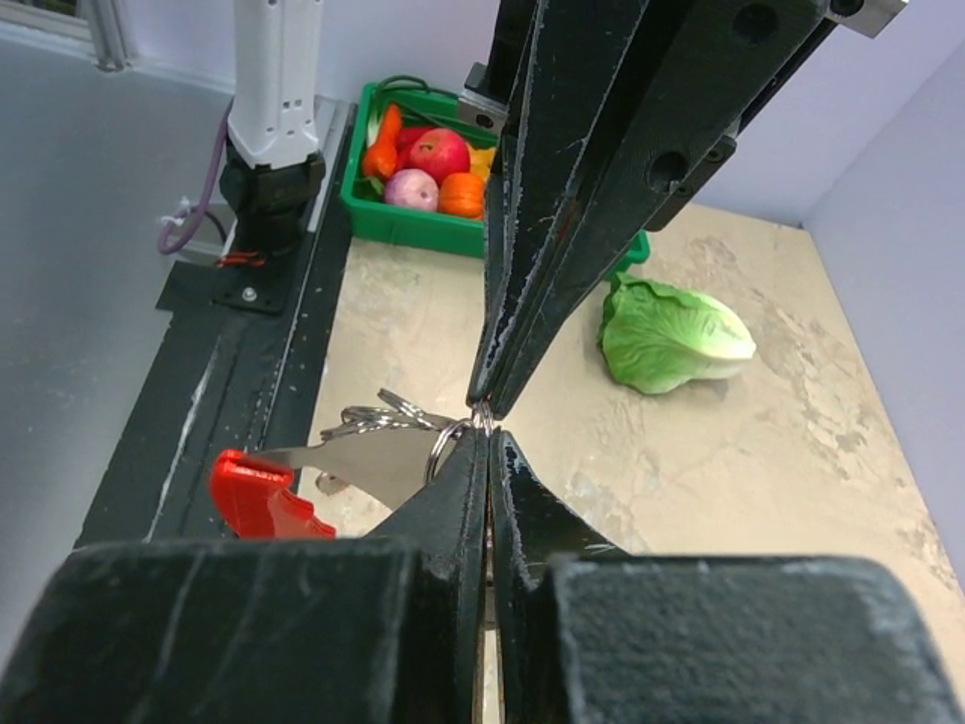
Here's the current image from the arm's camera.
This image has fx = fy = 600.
### If the image is turned a quarter turn counterclockwise, does the lettuce end up lower or higher than the keys at (x=362, y=453)?
A: higher
B: lower
A

### Would light from a torch held at the keys at (x=362, y=453) have to travel left or right across the picture to reach the lettuce?
A: right
B: left
A

### Suppose both were swapped for identical balls at the same spots. Which ball would appear larger, the lettuce or the keys at (x=362, y=453)?
A: the lettuce
B: the keys
B

